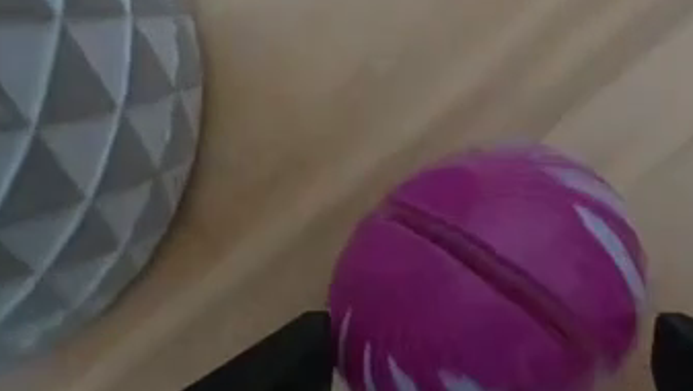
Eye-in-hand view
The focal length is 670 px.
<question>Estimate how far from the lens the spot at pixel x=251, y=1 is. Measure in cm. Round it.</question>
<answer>Looks like 17 cm.</answer>
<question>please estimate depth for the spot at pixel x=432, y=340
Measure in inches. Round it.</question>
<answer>That's 4 in.</answer>
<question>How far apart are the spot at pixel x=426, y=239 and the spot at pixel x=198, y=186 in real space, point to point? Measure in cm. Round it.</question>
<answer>Around 8 cm.</answer>
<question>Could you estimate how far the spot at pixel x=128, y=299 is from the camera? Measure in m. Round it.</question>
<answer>Depth: 0.16 m.</answer>
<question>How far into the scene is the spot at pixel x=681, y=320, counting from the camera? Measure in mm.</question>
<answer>Maybe 96 mm.</answer>
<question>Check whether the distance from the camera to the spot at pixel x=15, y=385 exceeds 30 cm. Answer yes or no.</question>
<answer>No</answer>
